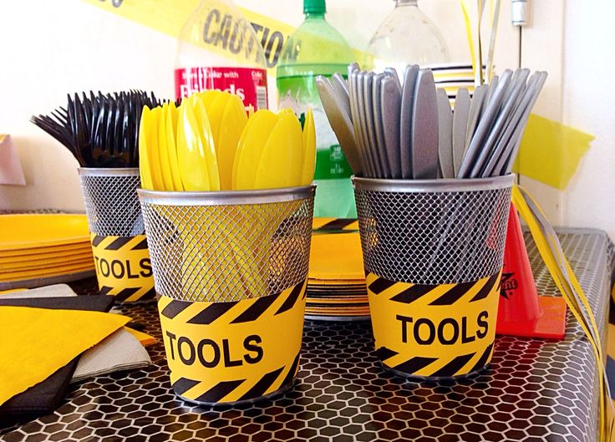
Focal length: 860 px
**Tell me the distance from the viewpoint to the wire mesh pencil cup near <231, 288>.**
43.9 cm

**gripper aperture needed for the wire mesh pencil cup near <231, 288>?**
7.6 cm

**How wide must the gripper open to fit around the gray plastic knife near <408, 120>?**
1.9 cm

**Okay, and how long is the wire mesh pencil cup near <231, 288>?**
11.0 cm

